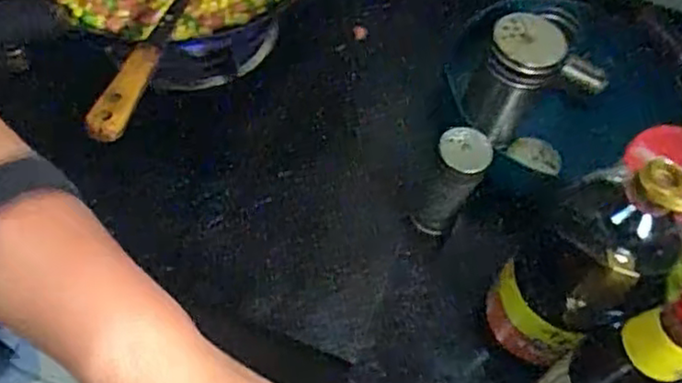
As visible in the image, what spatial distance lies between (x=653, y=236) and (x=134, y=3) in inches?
23.19

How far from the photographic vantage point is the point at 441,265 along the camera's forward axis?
2.375 ft

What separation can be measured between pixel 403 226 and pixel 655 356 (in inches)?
11.57

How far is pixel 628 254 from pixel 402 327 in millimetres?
259

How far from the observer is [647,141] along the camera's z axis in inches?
24.87

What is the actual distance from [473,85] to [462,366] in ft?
0.941

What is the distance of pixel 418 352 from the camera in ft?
2.318

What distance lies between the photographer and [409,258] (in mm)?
738

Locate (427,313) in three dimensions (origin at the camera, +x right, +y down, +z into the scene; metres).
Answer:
(0.089, 0.126, 0.717)

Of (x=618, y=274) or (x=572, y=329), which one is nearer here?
(x=618, y=274)

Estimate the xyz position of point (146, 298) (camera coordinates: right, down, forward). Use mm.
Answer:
(-85, 46, 297)

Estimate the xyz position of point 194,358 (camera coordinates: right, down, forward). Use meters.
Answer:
(-0.061, 0.069, 0.284)

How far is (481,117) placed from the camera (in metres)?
0.757

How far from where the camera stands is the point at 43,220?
0.976ft

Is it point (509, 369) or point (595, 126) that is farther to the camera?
point (595, 126)

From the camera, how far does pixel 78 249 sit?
303mm

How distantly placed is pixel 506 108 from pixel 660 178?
0.279 meters

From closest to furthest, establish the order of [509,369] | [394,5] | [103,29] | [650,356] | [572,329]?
1. [650,356]
2. [572,329]
3. [509,369]
4. [103,29]
5. [394,5]

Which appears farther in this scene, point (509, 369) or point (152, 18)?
point (152, 18)

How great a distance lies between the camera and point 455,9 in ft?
3.107

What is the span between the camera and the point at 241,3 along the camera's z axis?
789 mm

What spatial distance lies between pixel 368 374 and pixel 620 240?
0.974ft

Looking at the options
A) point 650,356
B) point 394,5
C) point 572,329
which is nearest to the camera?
point 650,356
